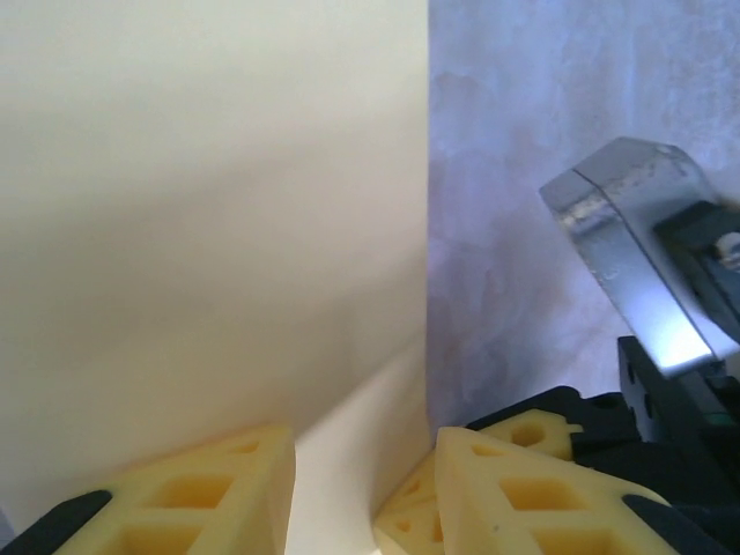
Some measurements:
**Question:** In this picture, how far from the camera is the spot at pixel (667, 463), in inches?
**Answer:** 3.5in

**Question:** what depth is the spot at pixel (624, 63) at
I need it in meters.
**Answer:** 0.200m

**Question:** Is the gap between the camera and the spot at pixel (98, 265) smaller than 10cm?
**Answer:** yes

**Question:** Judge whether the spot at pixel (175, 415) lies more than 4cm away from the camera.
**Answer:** yes

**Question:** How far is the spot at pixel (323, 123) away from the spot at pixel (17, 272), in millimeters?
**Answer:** 68mm

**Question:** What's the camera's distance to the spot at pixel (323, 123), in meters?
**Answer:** 0.106m

